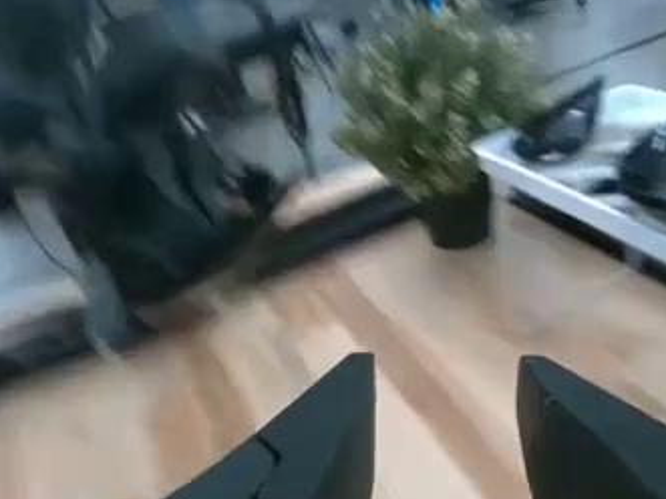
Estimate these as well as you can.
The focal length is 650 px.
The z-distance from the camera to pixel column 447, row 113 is 49.7cm.
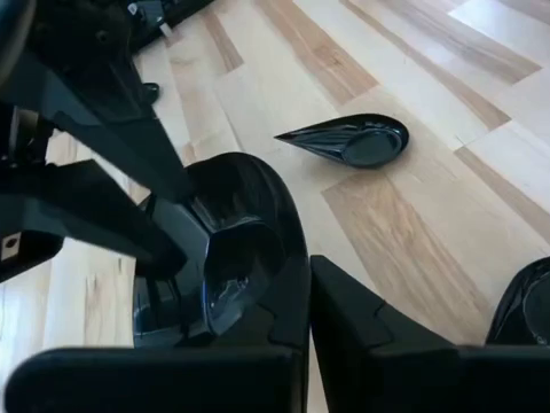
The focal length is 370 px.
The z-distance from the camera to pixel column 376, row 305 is 7.3cm.
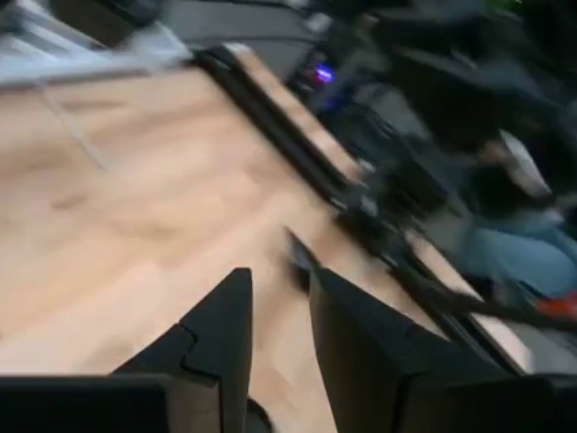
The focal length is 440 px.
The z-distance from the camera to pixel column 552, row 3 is 26.2cm.
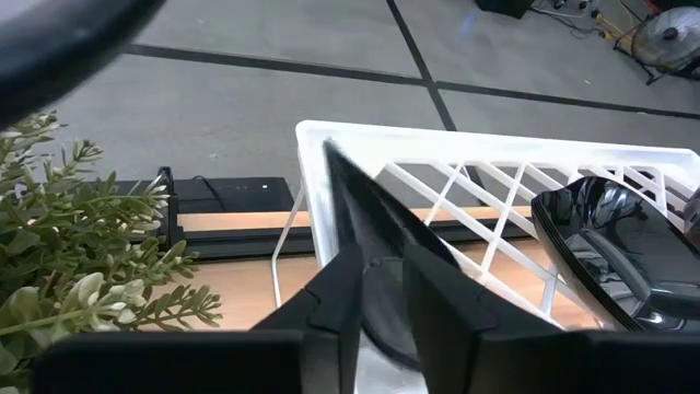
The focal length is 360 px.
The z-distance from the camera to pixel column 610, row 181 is 19.7cm.
